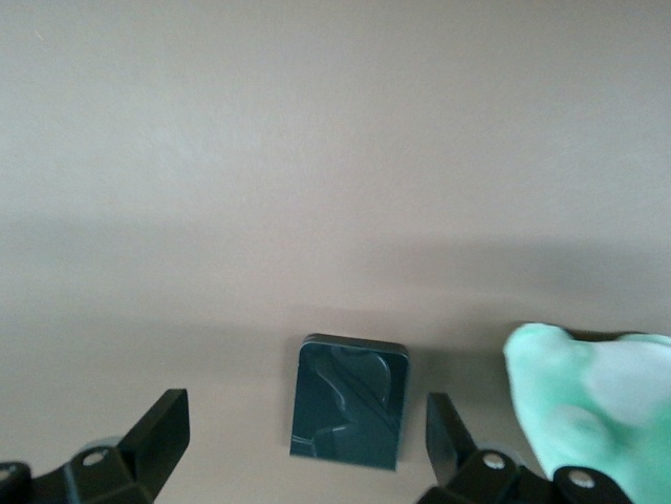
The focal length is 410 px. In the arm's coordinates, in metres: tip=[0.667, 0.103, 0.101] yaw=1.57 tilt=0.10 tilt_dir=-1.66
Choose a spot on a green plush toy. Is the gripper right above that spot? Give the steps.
Green plush toy: at (592, 401)
Going straight down, the gripper lands at: (335, 329)
Error right in the picture ≈ 0.140 m
Error up in the picture ≈ -0.025 m
Picture right, in the arm's axes = (cos(yaw), sin(yaw)) = (cos(1.57), sin(1.57)) = (0.001, 1.000)
Picture up, in the arm's axes = (-sin(yaw), cos(yaw)) = (-1.000, 0.001)
Move = error right * picture right + error up * picture up = 0.140 * (0.001, 1.000) + (-0.025) * (-1.000, 0.001) = (0.025, 0.140) m
Goal = tip + move = (0.667, 0.103) + (0.025, 0.140) = (0.692, 0.243) m
Distance to move = sqrt(0.025^2 + 0.140^2) = 0.142 m
Lined up (within 0.02 m)? 0.142 >= 0.02, so no
